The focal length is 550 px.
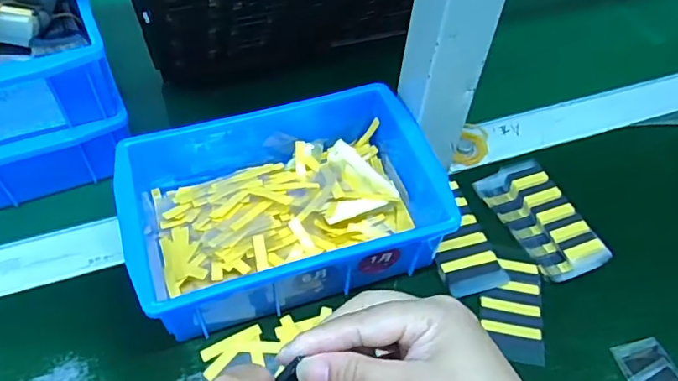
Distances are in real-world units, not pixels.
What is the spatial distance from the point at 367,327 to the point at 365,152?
20.6cm

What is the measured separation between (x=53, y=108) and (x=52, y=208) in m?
0.117

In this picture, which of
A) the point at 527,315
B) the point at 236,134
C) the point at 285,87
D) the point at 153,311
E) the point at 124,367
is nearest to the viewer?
the point at 153,311

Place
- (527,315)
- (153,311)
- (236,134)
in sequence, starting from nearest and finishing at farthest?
(153,311) → (527,315) → (236,134)

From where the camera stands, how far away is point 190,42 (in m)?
0.446

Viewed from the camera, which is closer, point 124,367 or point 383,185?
point 124,367

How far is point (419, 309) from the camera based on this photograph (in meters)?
0.248

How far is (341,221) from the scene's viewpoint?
0.386 meters

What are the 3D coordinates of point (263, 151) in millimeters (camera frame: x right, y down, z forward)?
(-59, -30, 425)

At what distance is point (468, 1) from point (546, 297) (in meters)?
0.207

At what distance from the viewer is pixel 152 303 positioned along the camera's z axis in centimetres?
30.3

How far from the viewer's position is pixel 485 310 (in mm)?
374

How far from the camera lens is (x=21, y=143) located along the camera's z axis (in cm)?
37.2

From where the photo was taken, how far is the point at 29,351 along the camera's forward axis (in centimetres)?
34.8

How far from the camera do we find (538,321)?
0.371 metres

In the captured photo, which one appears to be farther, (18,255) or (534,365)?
(18,255)

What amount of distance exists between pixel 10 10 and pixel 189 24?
115mm

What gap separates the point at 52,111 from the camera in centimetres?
36.5

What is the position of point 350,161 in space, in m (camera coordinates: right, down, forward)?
(0.008, -0.021, 0.403)

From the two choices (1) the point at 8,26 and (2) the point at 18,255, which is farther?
(2) the point at 18,255

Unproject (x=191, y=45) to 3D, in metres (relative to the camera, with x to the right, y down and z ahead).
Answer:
(-0.122, -0.120, 0.456)

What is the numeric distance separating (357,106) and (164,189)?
159 mm

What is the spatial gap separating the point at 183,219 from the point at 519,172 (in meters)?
0.260
